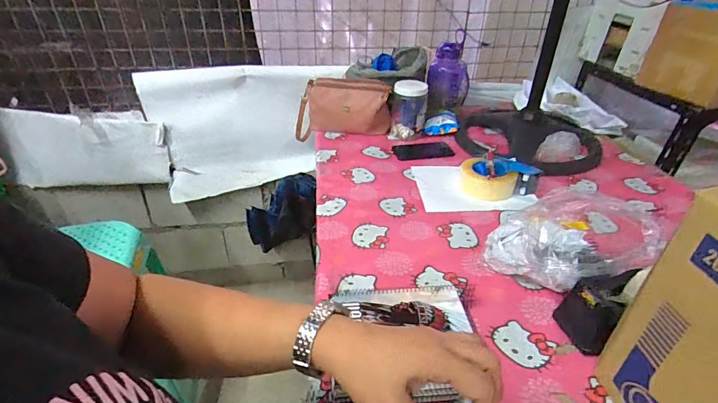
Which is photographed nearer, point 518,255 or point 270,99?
point 518,255

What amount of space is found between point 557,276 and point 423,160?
51.4 cm

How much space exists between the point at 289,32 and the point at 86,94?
634mm

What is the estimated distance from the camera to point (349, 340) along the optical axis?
0.297m

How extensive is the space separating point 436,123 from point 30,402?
1108 mm

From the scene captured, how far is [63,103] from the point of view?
1.162 metres

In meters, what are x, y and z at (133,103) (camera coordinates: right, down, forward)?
(-0.686, -0.297, 1.186)

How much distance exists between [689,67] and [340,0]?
38.30 inches

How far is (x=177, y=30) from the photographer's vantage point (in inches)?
44.13

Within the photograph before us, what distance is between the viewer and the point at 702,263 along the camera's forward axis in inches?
14.86

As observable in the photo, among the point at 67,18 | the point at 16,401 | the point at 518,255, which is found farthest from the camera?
the point at 67,18

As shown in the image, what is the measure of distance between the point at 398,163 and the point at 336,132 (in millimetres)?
238

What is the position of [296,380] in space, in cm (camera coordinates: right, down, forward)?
(-19.5, 56.0, 121.9)

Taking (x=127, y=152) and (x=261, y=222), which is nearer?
(x=127, y=152)

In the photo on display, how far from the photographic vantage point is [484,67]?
1386 millimetres

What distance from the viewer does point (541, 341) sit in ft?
1.909

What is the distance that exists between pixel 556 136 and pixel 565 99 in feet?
1.002

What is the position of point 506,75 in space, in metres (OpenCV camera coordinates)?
(0.543, -0.463, 1.438)

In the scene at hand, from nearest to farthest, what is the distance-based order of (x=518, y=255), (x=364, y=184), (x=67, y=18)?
(x=518, y=255), (x=364, y=184), (x=67, y=18)

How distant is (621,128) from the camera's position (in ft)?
4.023

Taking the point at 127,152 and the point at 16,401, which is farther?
the point at 127,152

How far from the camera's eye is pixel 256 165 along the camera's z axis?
4.403ft

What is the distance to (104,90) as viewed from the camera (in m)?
1.170
